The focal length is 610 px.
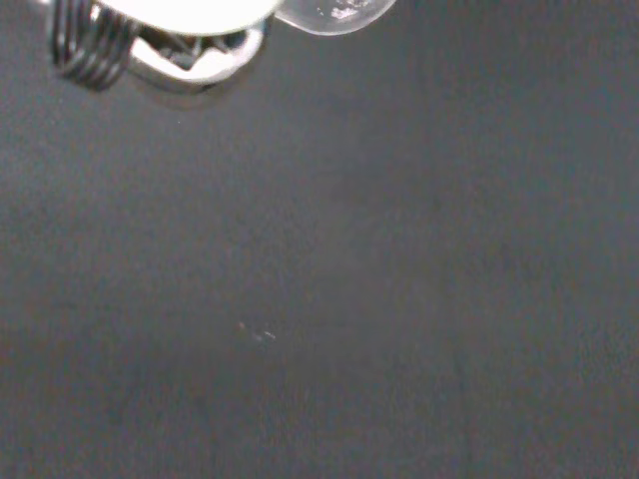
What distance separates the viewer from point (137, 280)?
11.48 inches

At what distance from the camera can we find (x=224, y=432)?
266mm

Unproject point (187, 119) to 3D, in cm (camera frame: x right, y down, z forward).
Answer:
(-7.6, -6.9, 34.5)

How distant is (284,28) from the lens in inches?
15.69

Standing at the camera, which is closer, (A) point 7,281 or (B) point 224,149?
(A) point 7,281

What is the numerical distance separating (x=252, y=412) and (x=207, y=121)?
16.7cm

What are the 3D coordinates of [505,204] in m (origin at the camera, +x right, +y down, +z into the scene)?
(0.110, -0.022, 0.367)

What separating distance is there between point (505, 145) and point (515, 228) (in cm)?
6.3

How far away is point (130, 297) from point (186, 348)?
0.04 meters

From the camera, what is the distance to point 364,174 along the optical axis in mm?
354

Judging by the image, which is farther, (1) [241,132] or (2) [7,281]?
(1) [241,132]

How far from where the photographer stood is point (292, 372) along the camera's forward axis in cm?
28.6

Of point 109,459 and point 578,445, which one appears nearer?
point 109,459

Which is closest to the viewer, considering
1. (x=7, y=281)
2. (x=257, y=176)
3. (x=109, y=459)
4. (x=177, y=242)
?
(x=109, y=459)

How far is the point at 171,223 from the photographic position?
12.23 inches

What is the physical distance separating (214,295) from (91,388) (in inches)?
2.66

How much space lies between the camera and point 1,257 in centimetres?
28.3

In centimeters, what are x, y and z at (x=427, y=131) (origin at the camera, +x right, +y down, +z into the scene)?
(6.6, -6.9, 38.3)

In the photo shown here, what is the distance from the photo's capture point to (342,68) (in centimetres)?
39.3

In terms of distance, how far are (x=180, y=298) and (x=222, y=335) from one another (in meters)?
0.03

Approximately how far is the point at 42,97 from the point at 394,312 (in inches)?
8.66

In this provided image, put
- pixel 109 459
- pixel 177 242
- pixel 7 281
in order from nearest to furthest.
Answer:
pixel 109 459, pixel 7 281, pixel 177 242

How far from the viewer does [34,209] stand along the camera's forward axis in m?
0.30
